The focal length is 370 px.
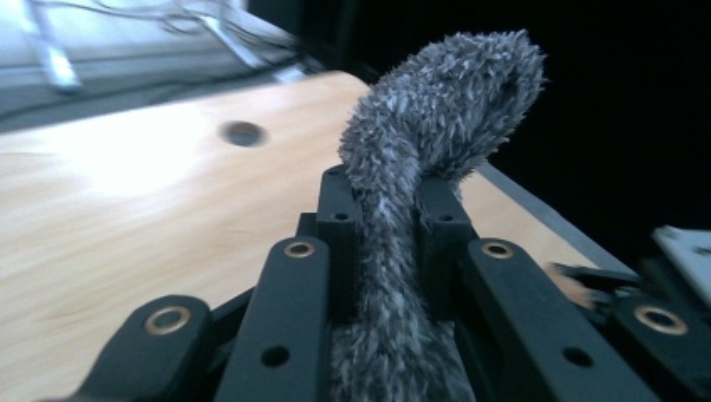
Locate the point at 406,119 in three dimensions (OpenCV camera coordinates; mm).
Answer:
(14, -23, 103)

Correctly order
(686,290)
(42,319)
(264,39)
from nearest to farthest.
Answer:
(686,290), (42,319), (264,39)

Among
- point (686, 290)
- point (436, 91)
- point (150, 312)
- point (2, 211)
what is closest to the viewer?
point (150, 312)

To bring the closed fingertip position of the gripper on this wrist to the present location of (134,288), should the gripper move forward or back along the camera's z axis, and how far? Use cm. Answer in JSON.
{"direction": "forward", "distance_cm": 17.0}

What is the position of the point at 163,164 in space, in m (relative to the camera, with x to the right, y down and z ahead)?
(-0.197, -0.037, 0.372)

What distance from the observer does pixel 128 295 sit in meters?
0.274

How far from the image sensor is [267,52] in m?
1.855

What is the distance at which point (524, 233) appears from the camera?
439 mm

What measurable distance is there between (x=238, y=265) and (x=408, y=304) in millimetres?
262

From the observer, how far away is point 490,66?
4.12 inches

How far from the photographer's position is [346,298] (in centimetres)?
8.6

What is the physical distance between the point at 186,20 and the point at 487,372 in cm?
222.6

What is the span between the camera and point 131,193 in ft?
1.111

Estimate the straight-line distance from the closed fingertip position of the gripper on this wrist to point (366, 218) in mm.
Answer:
19

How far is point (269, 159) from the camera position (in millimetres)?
419

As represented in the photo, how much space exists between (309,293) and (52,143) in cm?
41.8

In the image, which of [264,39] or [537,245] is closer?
[537,245]

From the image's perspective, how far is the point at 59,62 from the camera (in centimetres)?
137.2

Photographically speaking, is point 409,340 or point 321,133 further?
point 321,133

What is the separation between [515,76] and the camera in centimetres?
10.9

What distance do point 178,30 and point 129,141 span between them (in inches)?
67.44

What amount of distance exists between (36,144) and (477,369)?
17.43 inches

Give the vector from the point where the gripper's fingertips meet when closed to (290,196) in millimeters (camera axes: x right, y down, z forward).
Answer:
(-73, 0, 280)

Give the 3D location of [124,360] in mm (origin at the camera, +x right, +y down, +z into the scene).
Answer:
(-33, 23, 52)

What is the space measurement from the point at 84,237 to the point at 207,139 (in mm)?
164

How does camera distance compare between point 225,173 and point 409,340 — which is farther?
point 225,173

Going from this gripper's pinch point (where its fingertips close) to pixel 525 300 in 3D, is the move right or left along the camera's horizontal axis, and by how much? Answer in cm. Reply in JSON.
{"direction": "right", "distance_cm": 2.4}
